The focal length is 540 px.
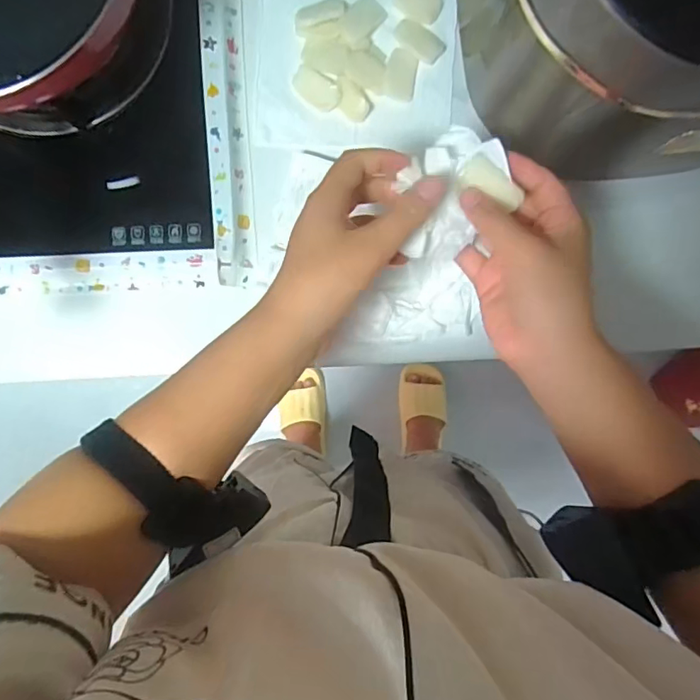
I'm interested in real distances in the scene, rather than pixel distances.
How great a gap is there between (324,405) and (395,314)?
0.83m

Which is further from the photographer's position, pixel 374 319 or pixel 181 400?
pixel 374 319

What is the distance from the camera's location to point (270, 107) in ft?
1.57

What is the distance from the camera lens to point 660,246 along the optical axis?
0.53 metres

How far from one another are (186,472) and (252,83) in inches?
14.07

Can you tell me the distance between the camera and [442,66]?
1.579 ft

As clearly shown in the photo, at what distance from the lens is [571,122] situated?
0.40 m

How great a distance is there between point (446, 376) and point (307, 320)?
3.313 feet

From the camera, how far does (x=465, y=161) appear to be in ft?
1.13

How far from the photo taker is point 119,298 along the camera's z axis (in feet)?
1.60

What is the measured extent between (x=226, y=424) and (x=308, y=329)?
6.9cm

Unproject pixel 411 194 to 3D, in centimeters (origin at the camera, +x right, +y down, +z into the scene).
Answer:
(3.7, -9.3, 32.0)

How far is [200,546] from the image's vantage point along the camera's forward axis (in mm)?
331

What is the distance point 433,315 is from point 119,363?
0.969 feet

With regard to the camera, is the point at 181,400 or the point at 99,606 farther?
the point at 181,400

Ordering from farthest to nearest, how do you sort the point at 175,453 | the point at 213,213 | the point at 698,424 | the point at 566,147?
the point at 698,424, the point at 213,213, the point at 566,147, the point at 175,453

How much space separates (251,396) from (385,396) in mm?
1029

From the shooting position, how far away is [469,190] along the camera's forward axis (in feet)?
1.15

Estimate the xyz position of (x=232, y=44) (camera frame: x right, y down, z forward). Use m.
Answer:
(-0.105, -0.273, 0.480)

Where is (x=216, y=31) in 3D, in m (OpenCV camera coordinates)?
(-0.119, -0.283, 0.477)

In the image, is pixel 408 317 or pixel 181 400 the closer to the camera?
pixel 181 400

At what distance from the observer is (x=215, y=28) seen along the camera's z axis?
18.79 inches

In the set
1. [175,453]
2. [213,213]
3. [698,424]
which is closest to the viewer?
[175,453]
